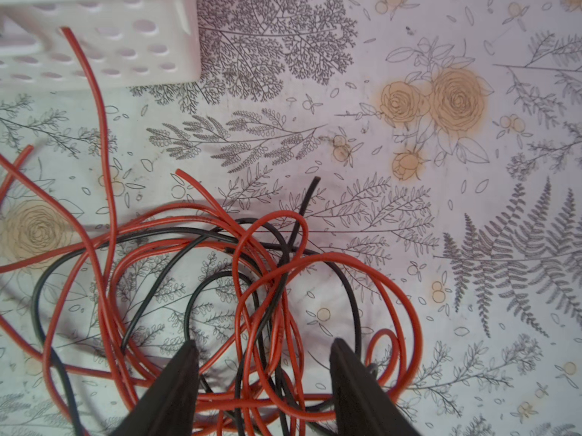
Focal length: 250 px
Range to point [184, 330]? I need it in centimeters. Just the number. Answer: 14.2
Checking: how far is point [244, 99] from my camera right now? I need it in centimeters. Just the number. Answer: 15.6
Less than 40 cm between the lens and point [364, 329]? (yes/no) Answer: yes
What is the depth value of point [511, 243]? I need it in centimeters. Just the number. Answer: 19.0
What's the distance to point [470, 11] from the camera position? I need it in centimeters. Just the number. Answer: 18.6
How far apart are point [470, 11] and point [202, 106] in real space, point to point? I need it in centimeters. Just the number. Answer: 19.5
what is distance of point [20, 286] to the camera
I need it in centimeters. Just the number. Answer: 13.2
